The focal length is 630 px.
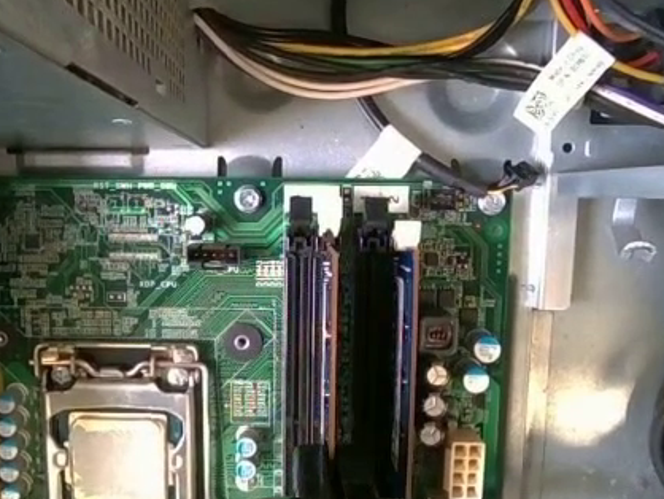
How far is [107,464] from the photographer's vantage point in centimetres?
18.5

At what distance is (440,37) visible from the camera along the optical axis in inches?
7.65

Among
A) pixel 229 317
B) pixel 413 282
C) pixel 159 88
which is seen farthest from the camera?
pixel 229 317

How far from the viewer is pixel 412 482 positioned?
0.588 ft

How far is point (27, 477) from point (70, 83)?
0.15 m

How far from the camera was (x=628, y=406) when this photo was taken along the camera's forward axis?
0.716ft

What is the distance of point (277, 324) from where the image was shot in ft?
0.62

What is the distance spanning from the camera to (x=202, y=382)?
188mm

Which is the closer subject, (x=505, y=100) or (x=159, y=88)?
(x=159, y=88)

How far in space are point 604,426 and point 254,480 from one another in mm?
120

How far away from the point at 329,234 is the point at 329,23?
6.7cm

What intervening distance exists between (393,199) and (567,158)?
5.7 cm

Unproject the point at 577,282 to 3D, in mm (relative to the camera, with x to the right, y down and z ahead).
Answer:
(80, 11, 212)

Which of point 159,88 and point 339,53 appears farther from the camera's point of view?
point 339,53

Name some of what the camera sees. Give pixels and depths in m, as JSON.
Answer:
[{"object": "motherboard", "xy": [121, 301], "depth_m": 0.185}]

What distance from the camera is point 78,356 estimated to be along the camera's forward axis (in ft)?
0.60

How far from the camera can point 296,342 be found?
16.8 centimetres

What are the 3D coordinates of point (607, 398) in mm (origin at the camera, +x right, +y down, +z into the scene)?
(93, 50, 217)
